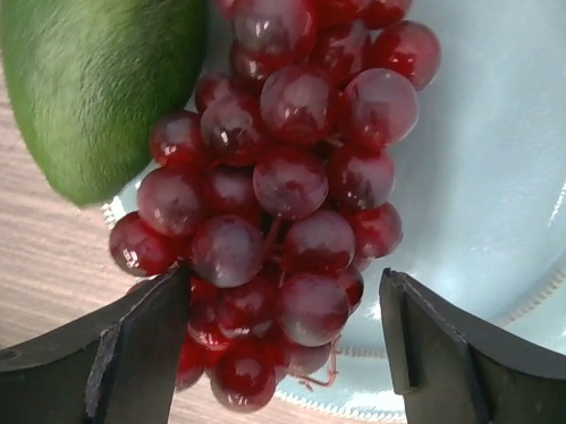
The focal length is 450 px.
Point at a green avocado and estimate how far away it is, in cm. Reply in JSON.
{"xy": [96, 65], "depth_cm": 12.0}
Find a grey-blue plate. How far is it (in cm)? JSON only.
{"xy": [522, 162], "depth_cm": 14.9}
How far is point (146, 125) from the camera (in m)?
0.14
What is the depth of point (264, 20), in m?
0.11
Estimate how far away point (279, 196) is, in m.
0.12
